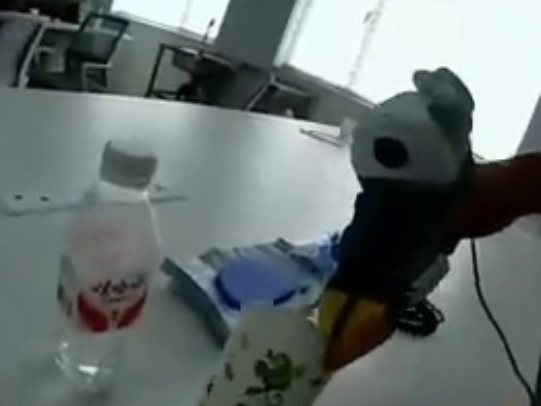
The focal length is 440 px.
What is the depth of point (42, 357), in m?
0.294
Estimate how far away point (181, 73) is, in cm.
320.3
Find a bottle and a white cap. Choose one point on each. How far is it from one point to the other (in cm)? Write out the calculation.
Bottle: at (112, 253), depth ≈ 24.1 cm
White cap: at (127, 160), depth ≈ 22.8 cm
Difference across the image ≈ 5.2 cm
Depth difference = 24.1 - 22.8 = 1.3 cm
Distance = √(difference across the image² + depth difference²) = √(5.2² + 1.3²) = 5.4 cm
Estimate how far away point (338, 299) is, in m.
0.269
